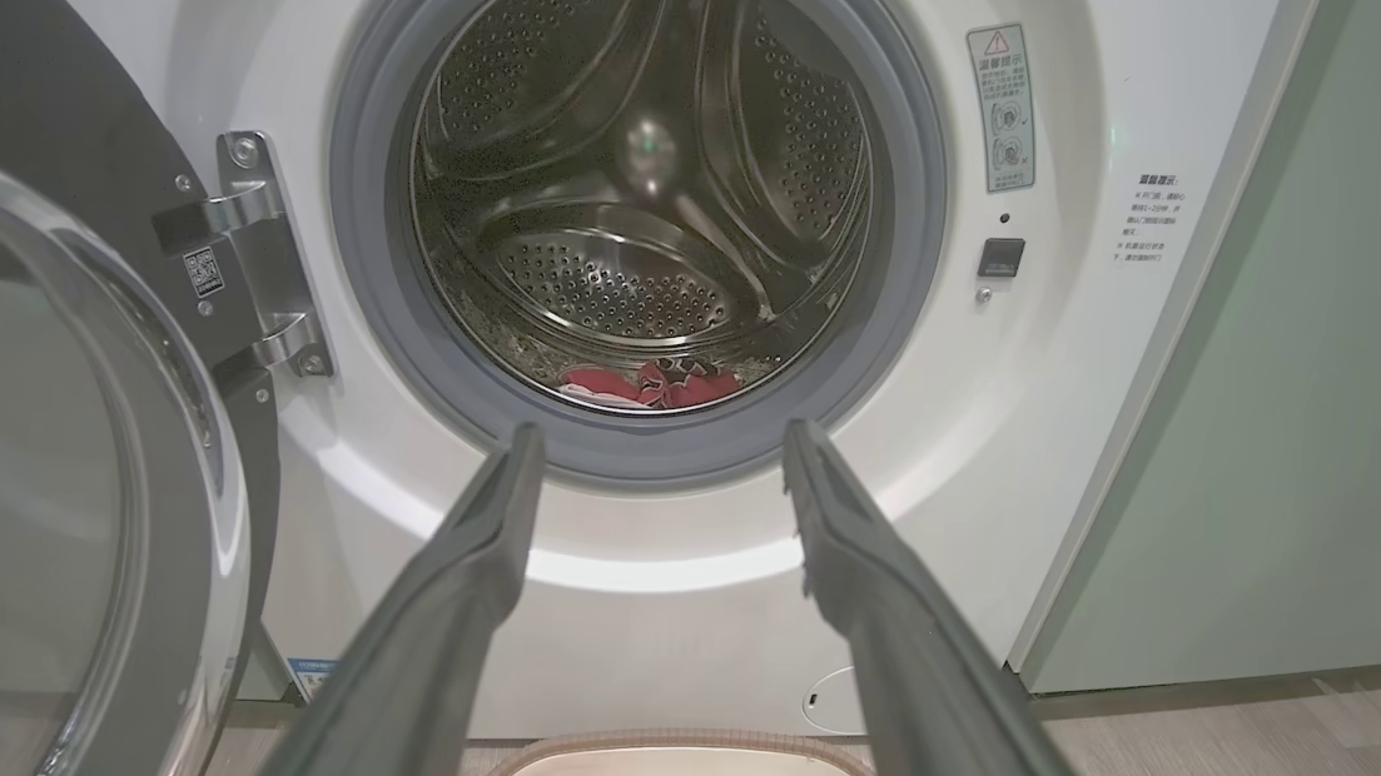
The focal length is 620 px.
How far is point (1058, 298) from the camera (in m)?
0.346
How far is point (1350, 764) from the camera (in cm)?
55.8
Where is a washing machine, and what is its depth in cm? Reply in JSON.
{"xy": [647, 192], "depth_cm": 39.4}
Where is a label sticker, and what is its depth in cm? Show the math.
Position in the image: (998, 50)
Edges: (994, 27), (1016, 188)
Apparent span = sqrt((1016 - 994)**2 + (188 - 27)**2) = 162 px
Physical span ~ 8.2 cm
Depth = focal length * physical span / apparent span = 620 * 8.2 / 162 = 31.4 cm
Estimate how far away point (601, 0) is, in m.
0.324
